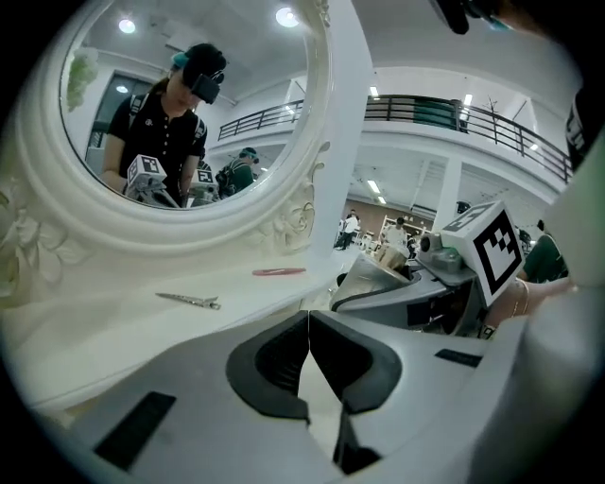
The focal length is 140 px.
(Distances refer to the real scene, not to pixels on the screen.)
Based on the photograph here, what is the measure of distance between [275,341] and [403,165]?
3.764 meters

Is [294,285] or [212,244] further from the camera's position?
[294,285]

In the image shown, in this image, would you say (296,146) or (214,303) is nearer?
(214,303)

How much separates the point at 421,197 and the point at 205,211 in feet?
16.173

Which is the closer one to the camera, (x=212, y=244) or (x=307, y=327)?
(x=307, y=327)

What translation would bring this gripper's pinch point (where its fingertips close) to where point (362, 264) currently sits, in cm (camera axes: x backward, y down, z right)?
(-3.0, -3.0, 5.1)

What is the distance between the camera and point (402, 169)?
277.1 centimetres

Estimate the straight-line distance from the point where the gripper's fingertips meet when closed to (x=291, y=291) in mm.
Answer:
119

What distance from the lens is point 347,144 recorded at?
1.697 feet

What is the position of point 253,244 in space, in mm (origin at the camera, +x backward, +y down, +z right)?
(-268, 5, -99)

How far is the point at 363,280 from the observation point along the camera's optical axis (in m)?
0.133

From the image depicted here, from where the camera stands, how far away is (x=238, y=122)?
355.4 cm

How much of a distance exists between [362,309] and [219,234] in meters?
0.201

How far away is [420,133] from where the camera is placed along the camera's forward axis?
1553mm

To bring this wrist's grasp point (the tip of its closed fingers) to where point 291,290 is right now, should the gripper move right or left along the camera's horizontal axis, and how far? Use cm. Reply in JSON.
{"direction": "left", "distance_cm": 2.9}

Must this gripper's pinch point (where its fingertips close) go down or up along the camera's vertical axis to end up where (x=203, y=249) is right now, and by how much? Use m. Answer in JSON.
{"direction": "up", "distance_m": 0.043}

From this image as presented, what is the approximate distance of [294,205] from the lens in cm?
32.2

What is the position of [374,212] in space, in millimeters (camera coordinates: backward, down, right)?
(-4089, -915, 2154)

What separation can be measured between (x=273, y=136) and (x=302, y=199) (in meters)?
3.526

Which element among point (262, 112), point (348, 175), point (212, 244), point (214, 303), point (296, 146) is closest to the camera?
point (214, 303)

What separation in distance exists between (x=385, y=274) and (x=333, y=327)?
74mm

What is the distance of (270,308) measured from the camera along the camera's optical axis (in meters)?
0.177

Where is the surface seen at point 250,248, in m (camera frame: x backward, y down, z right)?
(-0.263, 0.012, -0.105)

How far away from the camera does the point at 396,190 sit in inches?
139.05

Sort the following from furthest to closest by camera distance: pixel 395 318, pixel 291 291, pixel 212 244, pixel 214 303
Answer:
pixel 291 291, pixel 212 244, pixel 214 303, pixel 395 318

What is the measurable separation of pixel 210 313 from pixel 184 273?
0.083m

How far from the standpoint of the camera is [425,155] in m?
1.704
